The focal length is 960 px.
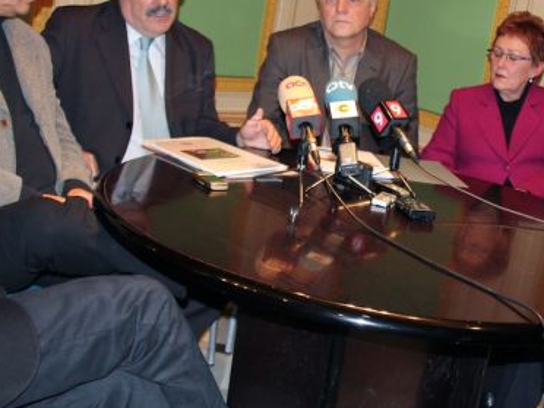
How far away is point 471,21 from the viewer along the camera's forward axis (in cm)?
460

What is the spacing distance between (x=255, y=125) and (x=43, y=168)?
655 millimetres

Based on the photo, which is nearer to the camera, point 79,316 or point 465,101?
point 79,316

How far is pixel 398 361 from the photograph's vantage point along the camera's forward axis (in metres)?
2.25

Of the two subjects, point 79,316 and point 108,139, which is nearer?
point 79,316

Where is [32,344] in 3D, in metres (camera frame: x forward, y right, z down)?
(1.78, -0.44, 0.26)

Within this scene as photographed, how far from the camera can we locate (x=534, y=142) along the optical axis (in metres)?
3.53

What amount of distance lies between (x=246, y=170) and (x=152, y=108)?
93cm

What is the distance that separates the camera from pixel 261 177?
2643 mm

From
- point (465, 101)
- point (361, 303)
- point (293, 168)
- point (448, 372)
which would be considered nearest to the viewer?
point (361, 303)

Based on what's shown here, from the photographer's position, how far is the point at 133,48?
3431mm

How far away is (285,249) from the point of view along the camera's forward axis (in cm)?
203

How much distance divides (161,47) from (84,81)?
0.34 metres

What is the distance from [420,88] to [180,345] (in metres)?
3.16

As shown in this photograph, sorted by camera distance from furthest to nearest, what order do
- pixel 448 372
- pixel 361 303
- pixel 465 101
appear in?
1. pixel 465 101
2. pixel 448 372
3. pixel 361 303

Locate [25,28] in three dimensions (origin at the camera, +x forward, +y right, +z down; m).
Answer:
(2.98, -0.76, -0.54)

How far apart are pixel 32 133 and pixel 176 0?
2.68 feet

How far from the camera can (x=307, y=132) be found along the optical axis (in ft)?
8.30

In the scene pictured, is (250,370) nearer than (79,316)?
No

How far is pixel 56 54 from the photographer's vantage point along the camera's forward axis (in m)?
3.29

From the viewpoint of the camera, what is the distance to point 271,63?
3624 millimetres

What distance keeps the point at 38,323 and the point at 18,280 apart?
28.0 inches

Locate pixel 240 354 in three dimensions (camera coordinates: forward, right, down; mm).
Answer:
(2562, -83, 400)
